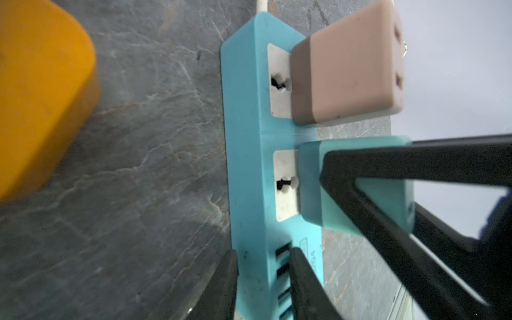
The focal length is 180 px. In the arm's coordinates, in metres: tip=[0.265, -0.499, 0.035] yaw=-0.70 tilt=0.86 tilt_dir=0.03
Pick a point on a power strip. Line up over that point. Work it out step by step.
Power strip: pixel (243, 166)
Where the gripper would land: (257, 261)
Offset right in the picture ≈ -0.007 m
Offset up in the picture ≈ 0.047 m
Picture right, in the arm's axes = (cos(yaw), sin(yaw)) = (cos(-0.70), sin(-0.70)) = (0.765, -0.644)
Picture up, in the arm's axes = (-sin(yaw), cos(yaw)) = (0.644, 0.765)
Move = offset right × picture right + offset up × picture up = -0.007 × (0.765, -0.644) + 0.047 × (0.644, 0.765) = (0.025, 0.040) m
Goal = tip + move = (0.265, -0.499) + (0.025, 0.040) = (0.290, -0.459) m
Length of the move = √(0.025² + 0.040²) = 0.047 m
Already lined up (within 0.02 m)? 0.047 ≥ 0.02, so no
